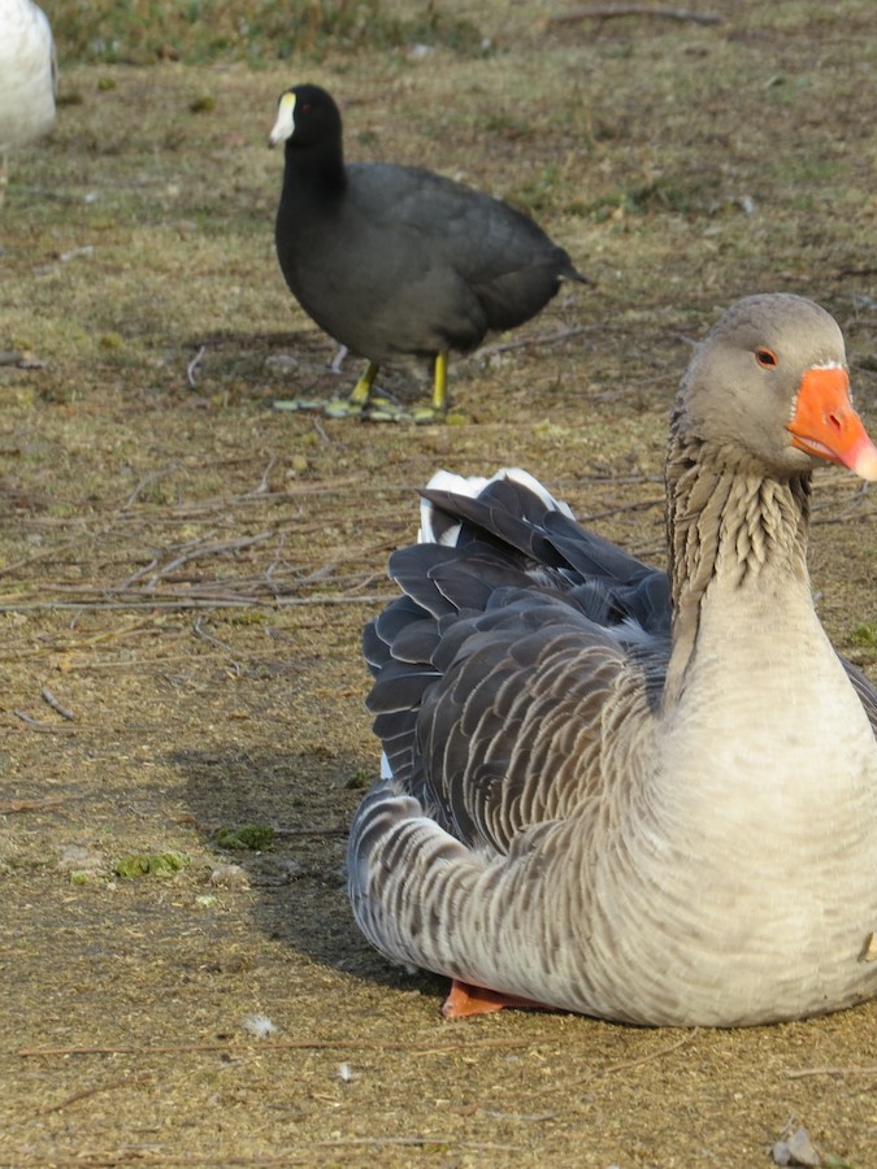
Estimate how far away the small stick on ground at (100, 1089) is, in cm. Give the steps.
Edge pixels: (40, 1111), (151, 1075)
Real size ≈ 22.9 cm
Size in pixels = √((151 − 40)² + (1111 − 1075)²) = 117 px
Focal length ≈ 3910 px
Depth = focal length × real size / size in pixels = 3910 × 22.9 / 117 = 765.3 cm
